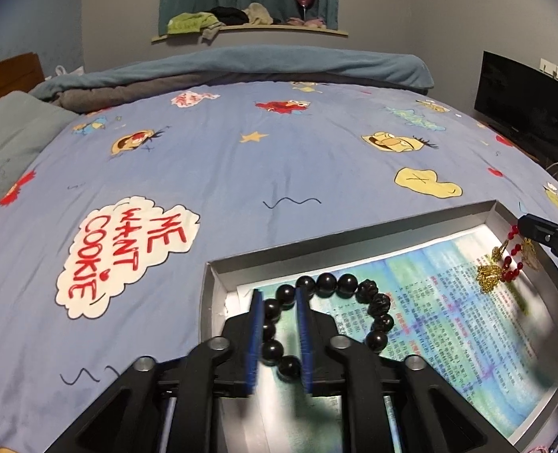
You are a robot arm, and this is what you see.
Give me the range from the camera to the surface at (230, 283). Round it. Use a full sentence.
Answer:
The camera is separated from the surface at (230, 283) by 6 in.
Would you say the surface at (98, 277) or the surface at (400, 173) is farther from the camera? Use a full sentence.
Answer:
Of the surface at (98, 277) and the surface at (400, 173), the one with the larger depth is the surface at (400, 173).
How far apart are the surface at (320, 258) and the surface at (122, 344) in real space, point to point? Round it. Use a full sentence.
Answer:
The distance separating the surface at (320, 258) and the surface at (122, 344) is roughly 6 in.
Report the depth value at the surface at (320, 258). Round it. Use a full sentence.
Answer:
The distance from the camera to the surface at (320, 258) is 7 in.
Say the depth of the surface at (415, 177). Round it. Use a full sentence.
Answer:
The z-distance from the camera to the surface at (415, 177) is 11 in.
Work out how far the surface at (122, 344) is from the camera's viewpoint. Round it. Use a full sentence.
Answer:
Looking through the camera, the surface at (122, 344) is about 5 in away.
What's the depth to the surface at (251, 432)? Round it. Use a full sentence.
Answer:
The depth of the surface at (251, 432) is 4 in.
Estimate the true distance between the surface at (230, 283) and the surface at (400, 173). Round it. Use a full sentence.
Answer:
The actual distance between the surface at (230, 283) and the surface at (400, 173) is close to 10 in.
